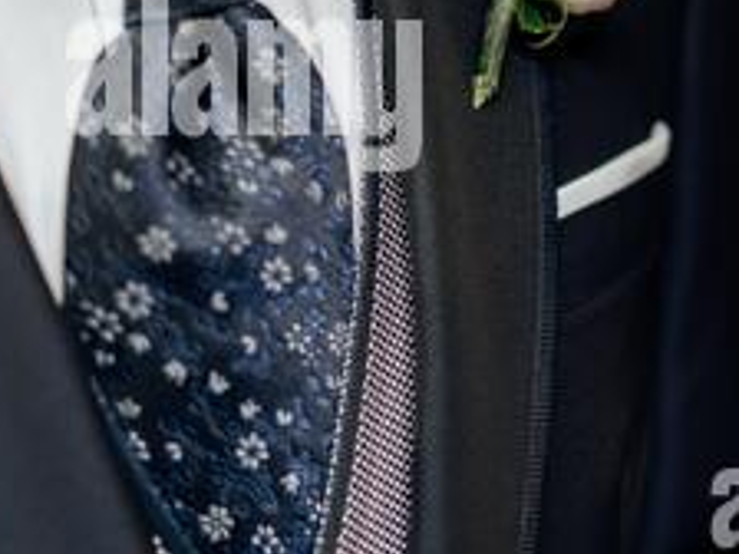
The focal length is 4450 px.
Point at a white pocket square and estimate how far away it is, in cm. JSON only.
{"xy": [615, 173], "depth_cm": 126.5}
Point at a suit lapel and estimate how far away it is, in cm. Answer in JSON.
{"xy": [443, 192], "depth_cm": 120.7}
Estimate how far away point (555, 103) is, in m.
1.255
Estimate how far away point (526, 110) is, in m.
1.242
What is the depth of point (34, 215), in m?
1.158
